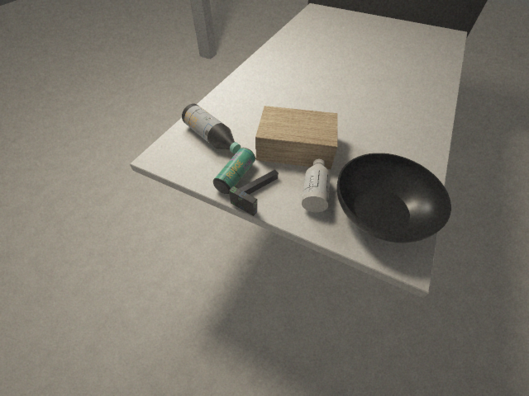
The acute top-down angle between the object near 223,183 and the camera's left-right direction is 62°.
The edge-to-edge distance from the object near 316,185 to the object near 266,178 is 7.0 cm.
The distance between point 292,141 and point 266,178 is 11.6 cm.
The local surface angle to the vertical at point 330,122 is 90°.
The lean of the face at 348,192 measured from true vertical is 49°.
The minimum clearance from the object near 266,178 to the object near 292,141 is 4.6 cm.
